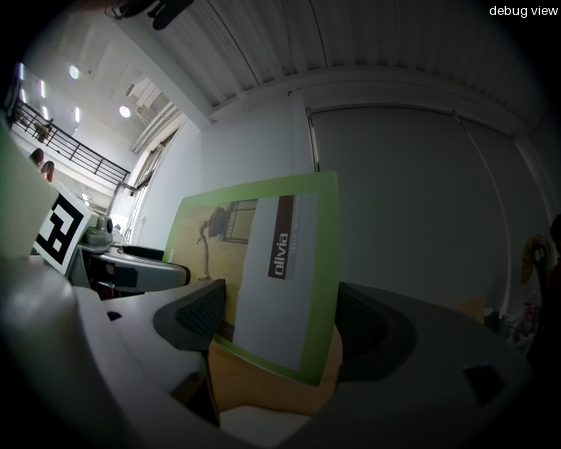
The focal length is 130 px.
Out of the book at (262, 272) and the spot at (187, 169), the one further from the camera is the spot at (187, 169).
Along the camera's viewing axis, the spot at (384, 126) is 70.7 centimetres out.
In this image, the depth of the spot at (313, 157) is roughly 71.0 centimetres.
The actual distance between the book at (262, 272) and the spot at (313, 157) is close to 77.0 centimetres.
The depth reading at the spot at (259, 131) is 87.4 centimetres.
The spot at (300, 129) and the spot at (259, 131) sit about 33.7 centimetres from each other.
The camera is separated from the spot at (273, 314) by 7.2 centimetres.
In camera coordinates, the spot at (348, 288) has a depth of 6.4 centimetres.
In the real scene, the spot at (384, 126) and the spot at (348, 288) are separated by 122.9 centimetres, point to point.
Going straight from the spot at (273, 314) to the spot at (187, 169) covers 149.4 centimetres.
